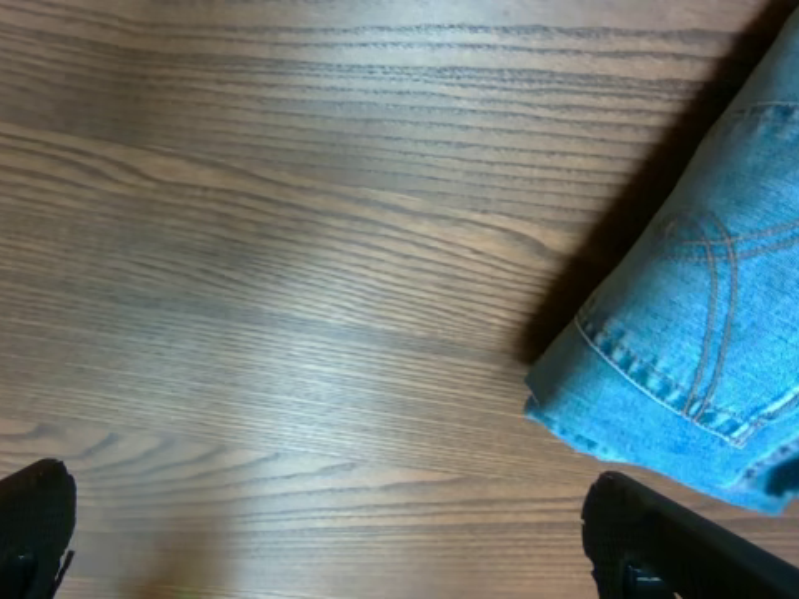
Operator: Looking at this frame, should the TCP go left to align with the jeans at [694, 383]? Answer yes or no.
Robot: No
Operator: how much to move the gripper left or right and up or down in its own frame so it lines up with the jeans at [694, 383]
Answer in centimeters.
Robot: Right by 15.9 cm, down by 6.3 cm.
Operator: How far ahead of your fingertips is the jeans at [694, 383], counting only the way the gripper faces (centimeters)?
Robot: 12.5 cm.
